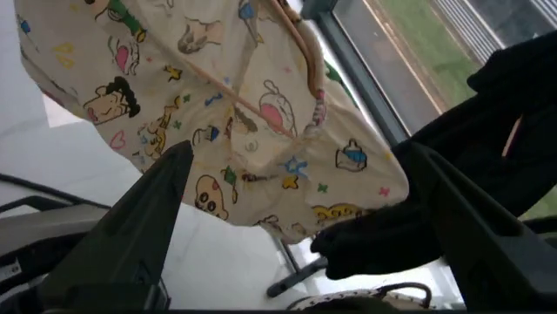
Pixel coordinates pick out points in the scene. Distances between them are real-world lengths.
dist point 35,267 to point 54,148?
44.4 centimeters.
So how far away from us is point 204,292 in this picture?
97.6 centimeters.
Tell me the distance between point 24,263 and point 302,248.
87.9 centimeters.
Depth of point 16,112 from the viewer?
97.6 centimeters.
